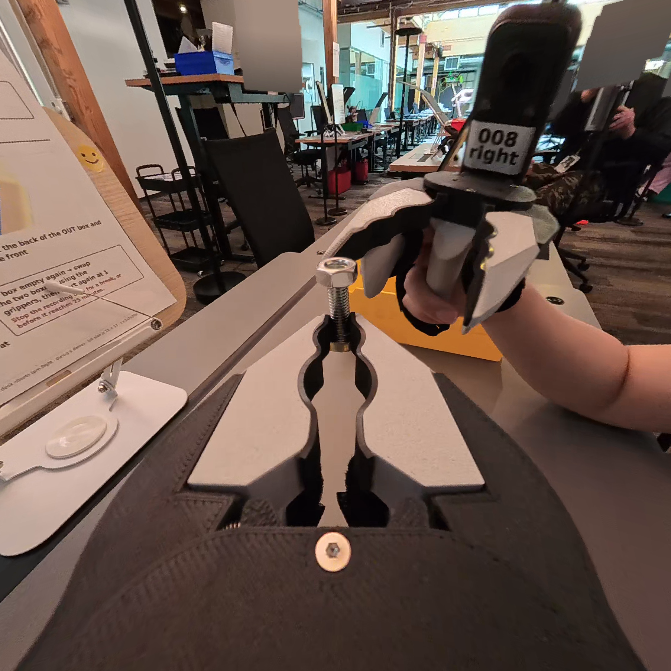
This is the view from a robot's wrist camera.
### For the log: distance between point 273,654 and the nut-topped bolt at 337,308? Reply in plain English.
I get 11.2 centimeters.

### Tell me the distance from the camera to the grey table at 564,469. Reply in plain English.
Close to 32.9 centimeters.

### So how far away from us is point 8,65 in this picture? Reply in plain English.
27.6 centimeters.

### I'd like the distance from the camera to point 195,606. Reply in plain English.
Depth: 4.4 centimeters.

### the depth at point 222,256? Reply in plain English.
I'd estimate 267.6 centimeters.

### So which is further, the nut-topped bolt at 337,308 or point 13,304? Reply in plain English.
Point 13,304 is deeper.

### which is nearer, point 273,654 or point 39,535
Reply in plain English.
Going with point 273,654.

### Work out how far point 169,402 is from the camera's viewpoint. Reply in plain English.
The depth is 42.9 centimeters.

